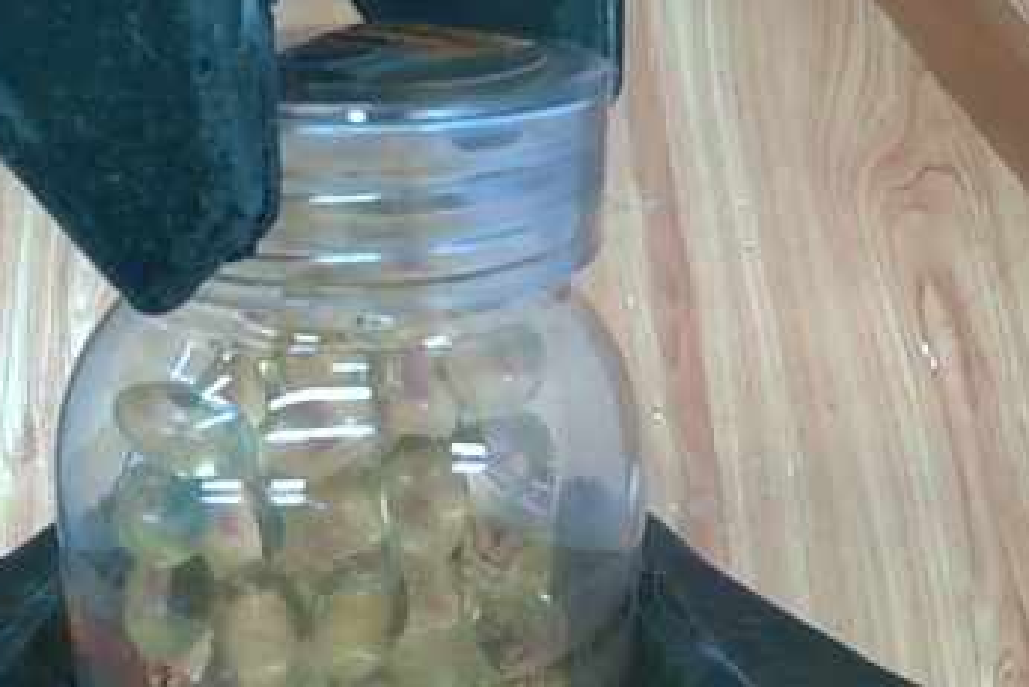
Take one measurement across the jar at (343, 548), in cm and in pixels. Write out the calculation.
True size ~ 4.7 cm
Edges: (63, 548), (637, 548)
Size in pixels = 637 - 63 = 574 px
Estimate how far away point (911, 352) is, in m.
0.39
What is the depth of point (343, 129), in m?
0.08
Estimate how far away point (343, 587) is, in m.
0.08
